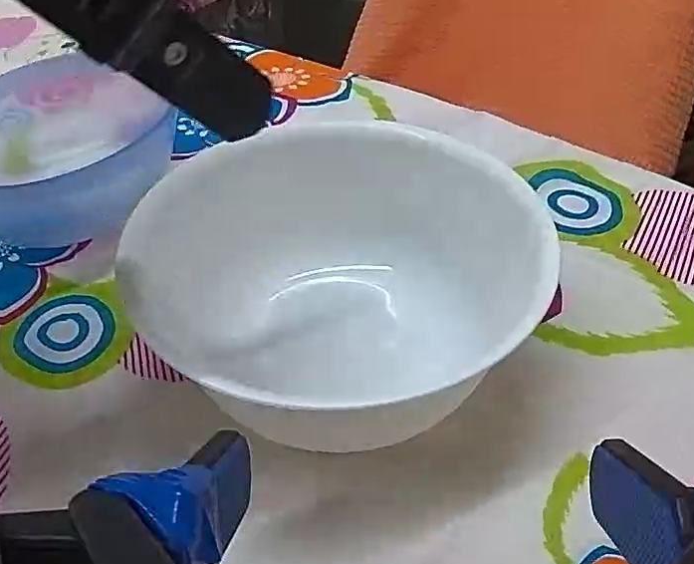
Which object has the greater depth, the spot at pixel (363, 507) or the spot at pixel (432, 50)?
(A) the spot at pixel (363, 507)
(B) the spot at pixel (432, 50)
Answer: B
distance camera the spot at pixel (426, 249)
(A) 23 centimetres
(B) 15 centimetres
Answer: A
What's the distance from my viewpoint to the spot at pixel (501, 141)?
(A) 58 centimetres
(B) 17 centimetres
(C) 31 centimetres
(D) 109 centimetres
Answer: C
Where along the depth axis is the spot at pixel (299, 370), counting from the camera?
(A) 6 centimetres
(B) 3 centimetres
(C) 22 centimetres
(D) 11 centimetres
Answer: C
Depth to the spot at pixel (10, 432), please.
(A) 20 centimetres
(B) 34 centimetres
(C) 96 centimetres
(D) 57 centimetres
Answer: A
I'd like the distance from the camera to the spot at pixel (153, 35).
(A) 12 centimetres
(B) 6 centimetres
Answer: A
Work out how far the spot at pixel (299, 370) is from the spot at pixel (10, 432).
(A) 9 centimetres
(B) 14 centimetres
(C) 23 centimetres
(D) 6 centimetres
Answer: A
